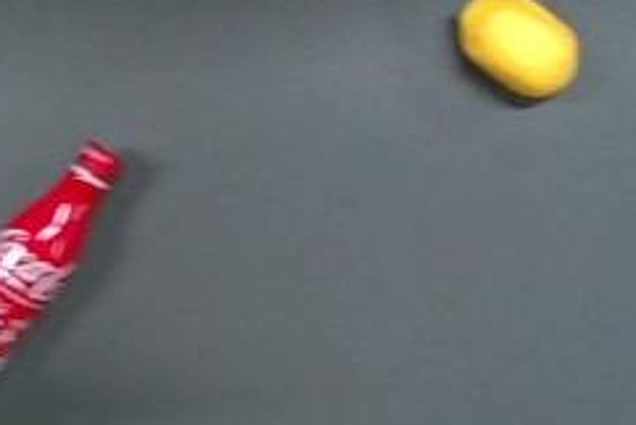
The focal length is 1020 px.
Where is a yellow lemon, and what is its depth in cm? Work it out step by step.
Pixel: (515, 40)
Edges: (467, 3), (570, 81)
Apparent size = sqrt((570 - 467)^2 + (81 - 3)^2) = 129 px
Real size: about 8.3 cm
Depth = focal length * real size / apparent size = 1020 * 8.3 / 129 = 65.6 cm
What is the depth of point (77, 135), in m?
0.701
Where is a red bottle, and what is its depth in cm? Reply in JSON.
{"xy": [30, 260], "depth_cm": 65.0}
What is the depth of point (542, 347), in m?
0.692
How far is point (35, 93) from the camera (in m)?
0.701
